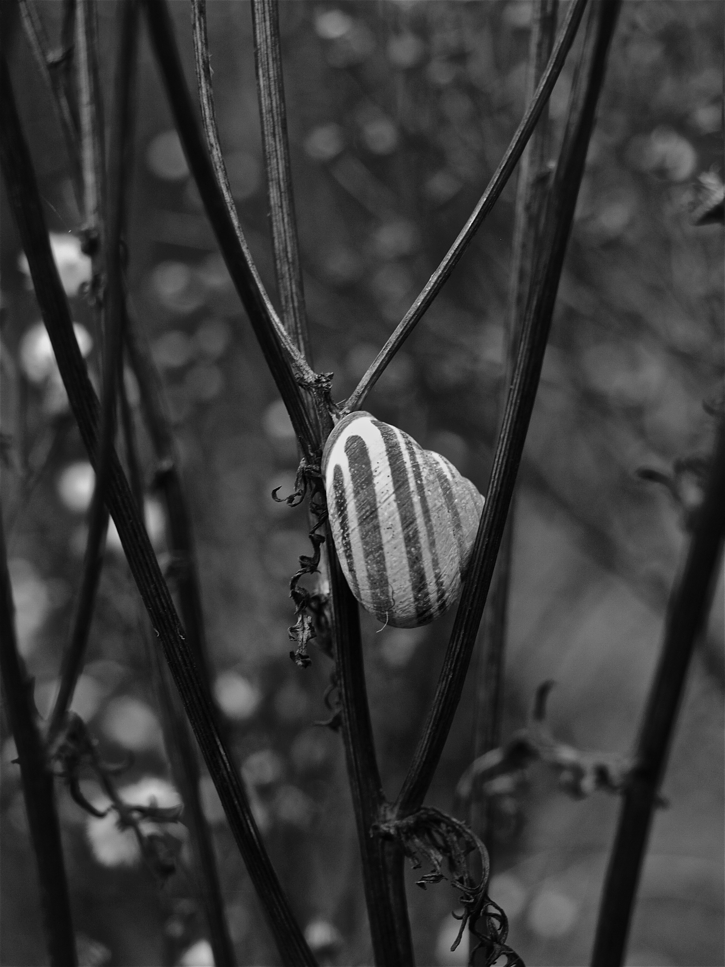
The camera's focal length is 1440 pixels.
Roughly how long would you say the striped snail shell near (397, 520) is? 2 centimetres.
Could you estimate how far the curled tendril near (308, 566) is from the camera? 13 centimetres.
